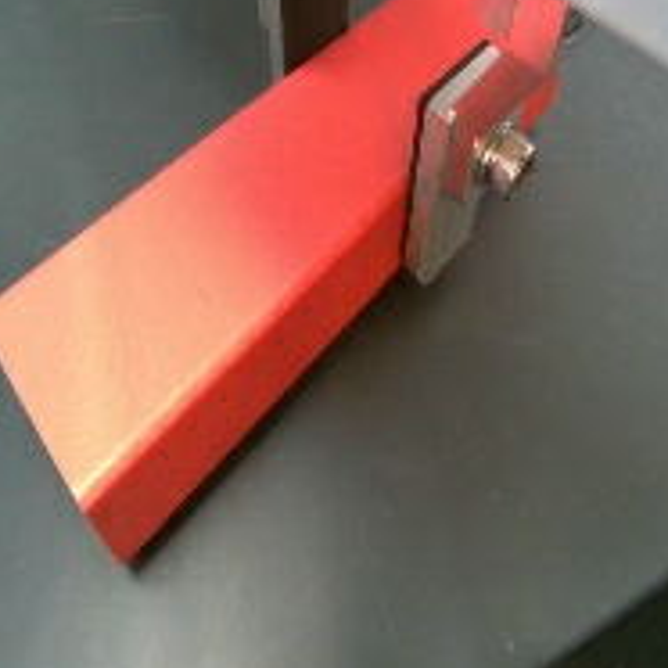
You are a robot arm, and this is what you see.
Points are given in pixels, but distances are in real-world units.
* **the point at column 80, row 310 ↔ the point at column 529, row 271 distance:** 112 millimeters.
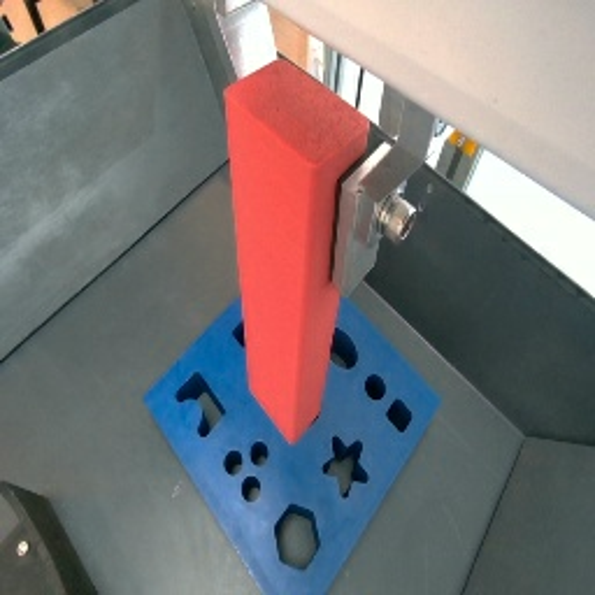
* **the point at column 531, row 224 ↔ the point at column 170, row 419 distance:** 469 millimeters.
